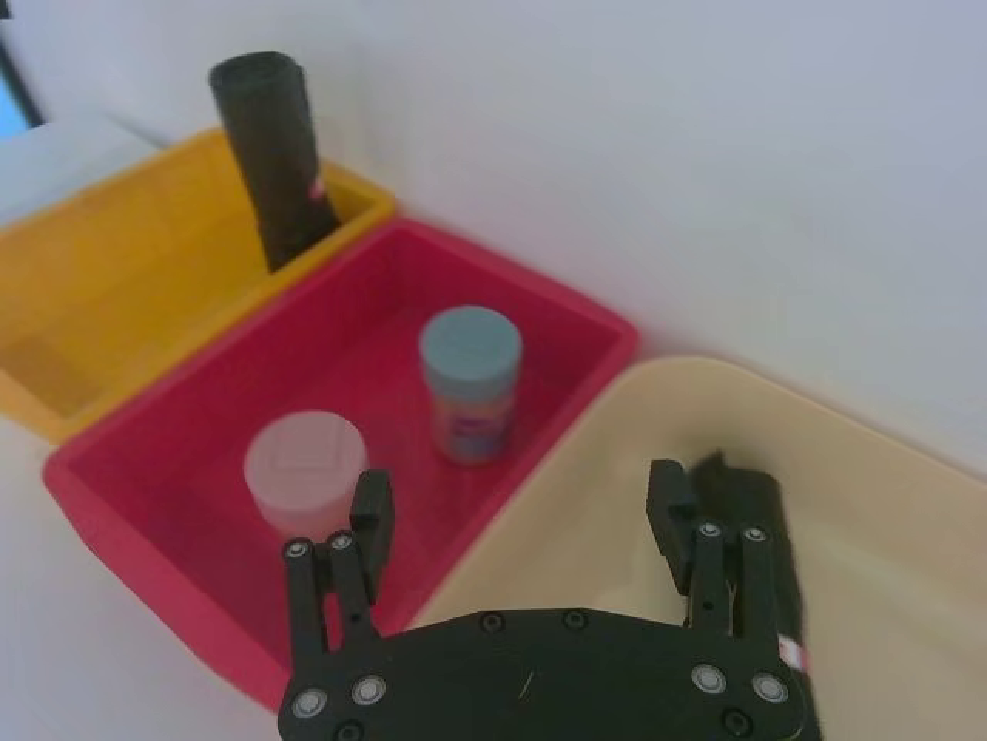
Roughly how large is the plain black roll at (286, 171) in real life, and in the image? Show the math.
Physical size ≈ 10.9 cm
Edges: (249, 54), (311, 246)
Apparent size = sqrt((311 - 249)^2 + (246 - 54)^2) = 202 px
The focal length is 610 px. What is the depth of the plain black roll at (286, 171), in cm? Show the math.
Distance from the camera = focal length * physical size / apparent size = 610 * 10.9 / 202 = 32.9 cm
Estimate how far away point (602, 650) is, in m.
0.11
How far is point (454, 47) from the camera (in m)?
0.31
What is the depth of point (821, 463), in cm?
29.8
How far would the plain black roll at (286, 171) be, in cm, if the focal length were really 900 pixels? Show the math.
Distance from the camera = focal length * physical size / apparent size = 900 * 10.9 / 202 = 48.6 cm
